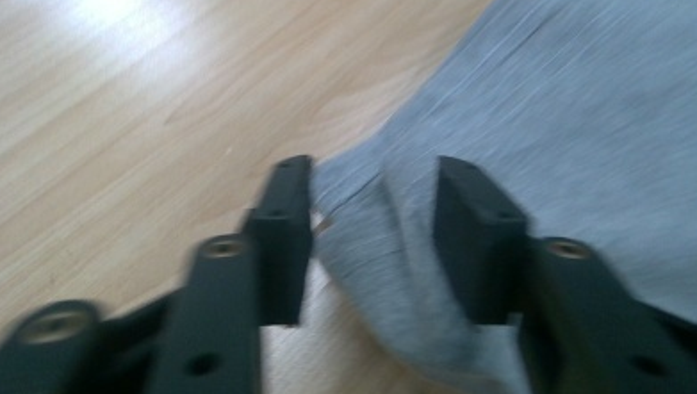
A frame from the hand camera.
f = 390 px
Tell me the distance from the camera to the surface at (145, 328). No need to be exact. 68 mm.
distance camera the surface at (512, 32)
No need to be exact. 198 mm.
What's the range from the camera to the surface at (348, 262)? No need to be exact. 150 mm.
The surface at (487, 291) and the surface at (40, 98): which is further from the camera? The surface at (40, 98).
